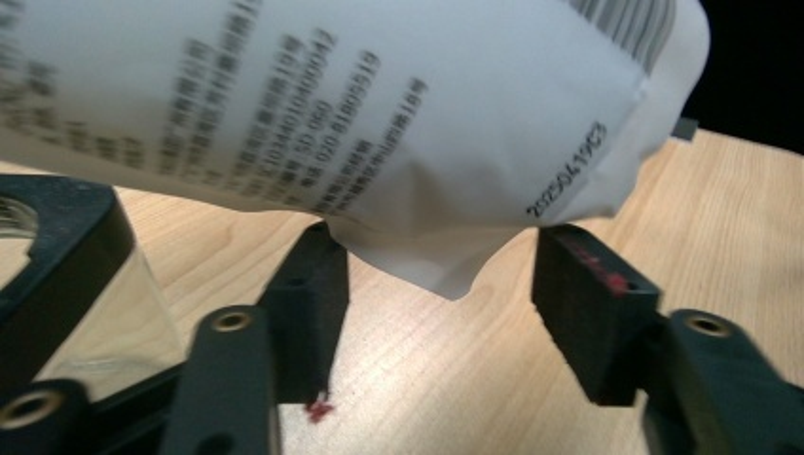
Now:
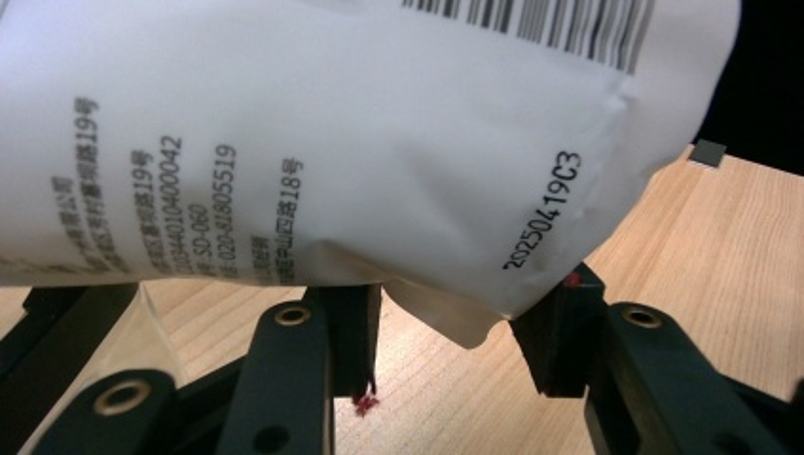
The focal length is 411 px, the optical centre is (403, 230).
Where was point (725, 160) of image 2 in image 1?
[698, 134]
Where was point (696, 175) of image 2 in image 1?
[671, 149]
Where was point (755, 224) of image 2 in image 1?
[726, 191]
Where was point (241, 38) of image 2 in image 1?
out of view
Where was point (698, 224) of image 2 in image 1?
[673, 193]
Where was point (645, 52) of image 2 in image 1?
moved
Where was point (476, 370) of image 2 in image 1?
[465, 330]
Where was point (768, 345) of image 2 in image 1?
[739, 298]
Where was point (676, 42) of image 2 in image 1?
moved
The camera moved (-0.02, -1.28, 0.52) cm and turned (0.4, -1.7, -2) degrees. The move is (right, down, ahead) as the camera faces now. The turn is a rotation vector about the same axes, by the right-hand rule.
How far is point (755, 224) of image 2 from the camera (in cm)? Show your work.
Match in image 1: (726, 191)
Lens distortion: small
Corrected for the turn = (726, 191) rotated by (-0.4, 1.7, 2) degrees = (747, 205)
Disparity in y = 205 - 224 = -19 px
Pixels from centre = 205 - 230 = -25 px
Depth = (focal length · move down - pixels from centre · move ahead) / disparity = (411 · (-1.28) - (-25) · 0.52) / (-19) = (-526.08 - (-13)) / (-19) = -513.08 / (-19) = 27.0 cm
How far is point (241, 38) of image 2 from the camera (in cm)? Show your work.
Match in image 1: out of view, so can't triangulate
Depth by eye ≈ 5.0 cm
